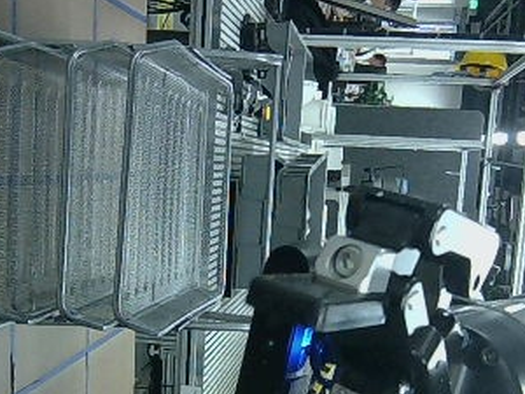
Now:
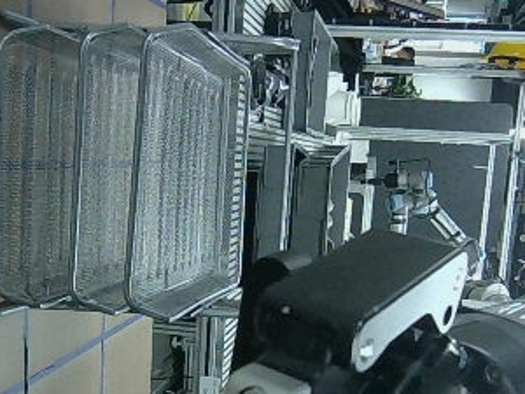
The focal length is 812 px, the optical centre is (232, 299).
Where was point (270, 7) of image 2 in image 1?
[246, 18]
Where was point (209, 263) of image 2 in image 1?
[194, 275]
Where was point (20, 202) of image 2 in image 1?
[7, 218]
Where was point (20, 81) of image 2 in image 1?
[6, 98]
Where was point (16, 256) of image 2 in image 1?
[4, 272]
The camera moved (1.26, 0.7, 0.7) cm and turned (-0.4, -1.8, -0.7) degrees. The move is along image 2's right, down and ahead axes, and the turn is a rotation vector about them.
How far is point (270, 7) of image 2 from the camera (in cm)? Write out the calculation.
Match in image 1: (246, 18)
Lens distortion: small
Without the rotation = (246, 18) rotated by (0.4, 1.8, 0.7) degrees = (275, 12)
Disparity in x = 275 - 270 = 5 px, too small to triangulate
Estimated depth: about 209.4 cm
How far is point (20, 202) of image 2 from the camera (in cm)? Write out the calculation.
Match in image 1: (7, 218)
Lens distortion: small
Without the rotation = (7, 218) rotated by (0.4, 1.8, 0.7) degrees = (35, 210)
Disparity in x = 35 - 20 = 15 px
Pixels from centre = 35 - 232 = -197 px
Depth = (focal length * move right - pixels from centre * move ahead) / disparity = (812 * 1.26 - (-197) * 0.7) / 15 = (1023.12 - (-137.9)) / 15 = 1161.02 / 15 = 77.4 cm
